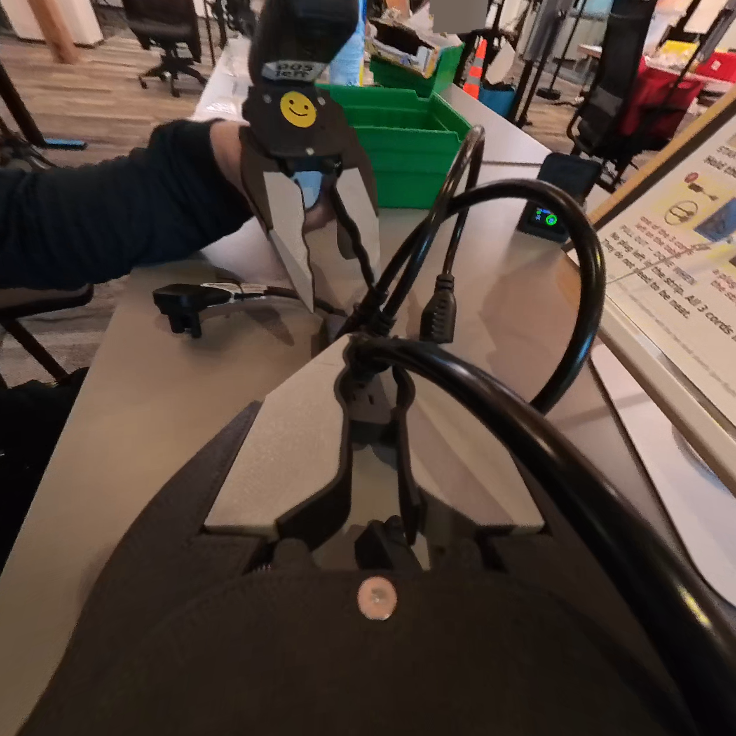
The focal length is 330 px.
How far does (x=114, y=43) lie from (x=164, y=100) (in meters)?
2.34

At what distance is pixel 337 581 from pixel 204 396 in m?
0.24

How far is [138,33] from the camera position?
292.6 centimetres

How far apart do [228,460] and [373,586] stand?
0.04 meters

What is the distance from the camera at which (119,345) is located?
0.29 meters

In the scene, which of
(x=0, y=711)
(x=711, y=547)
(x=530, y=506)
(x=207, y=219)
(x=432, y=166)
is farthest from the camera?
(x=432, y=166)

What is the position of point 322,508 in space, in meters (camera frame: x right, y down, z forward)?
(-0.009, 0.029, 0.068)

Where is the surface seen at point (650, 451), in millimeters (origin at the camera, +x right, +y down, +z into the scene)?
(224, 67, 257)

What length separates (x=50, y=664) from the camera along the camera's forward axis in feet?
0.52

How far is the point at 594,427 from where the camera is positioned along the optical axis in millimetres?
272

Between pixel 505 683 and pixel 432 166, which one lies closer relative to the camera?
pixel 505 683

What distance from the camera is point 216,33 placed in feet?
12.67

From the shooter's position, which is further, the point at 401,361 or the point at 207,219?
the point at 207,219

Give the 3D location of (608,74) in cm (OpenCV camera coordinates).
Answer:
(141.6, -172.1, 193.5)

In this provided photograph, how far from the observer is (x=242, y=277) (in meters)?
0.36

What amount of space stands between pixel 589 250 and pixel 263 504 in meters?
0.14

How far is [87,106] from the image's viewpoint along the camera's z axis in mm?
2846

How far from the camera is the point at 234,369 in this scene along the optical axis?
11.05 inches

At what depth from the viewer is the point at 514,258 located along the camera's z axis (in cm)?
43.8

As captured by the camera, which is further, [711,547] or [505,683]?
[711,547]

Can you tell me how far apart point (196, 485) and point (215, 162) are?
316 millimetres

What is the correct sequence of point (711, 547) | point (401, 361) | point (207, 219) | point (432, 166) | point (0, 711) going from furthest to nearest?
point (432, 166) > point (207, 219) > point (711, 547) > point (0, 711) > point (401, 361)

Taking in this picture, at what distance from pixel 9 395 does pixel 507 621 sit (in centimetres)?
49.6
